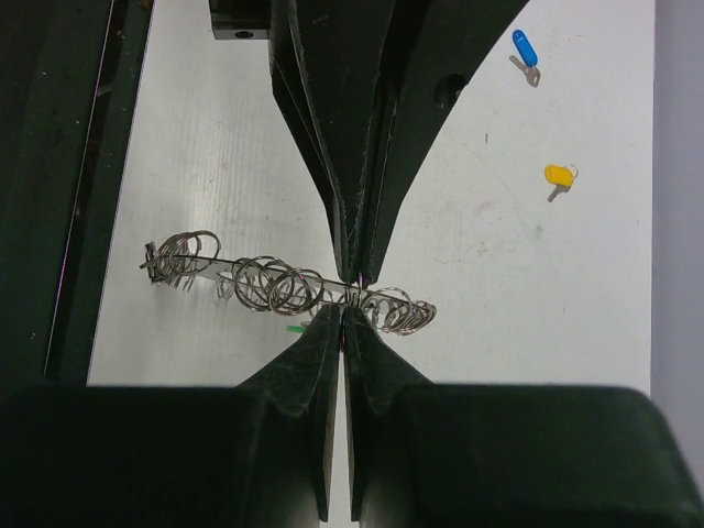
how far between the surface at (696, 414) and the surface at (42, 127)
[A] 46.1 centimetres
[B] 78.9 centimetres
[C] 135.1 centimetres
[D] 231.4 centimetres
B
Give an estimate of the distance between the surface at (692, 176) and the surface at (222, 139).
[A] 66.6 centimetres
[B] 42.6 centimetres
A
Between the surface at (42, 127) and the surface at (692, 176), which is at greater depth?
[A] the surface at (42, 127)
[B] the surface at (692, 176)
B
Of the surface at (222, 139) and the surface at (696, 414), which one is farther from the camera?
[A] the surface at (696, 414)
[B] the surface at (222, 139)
A
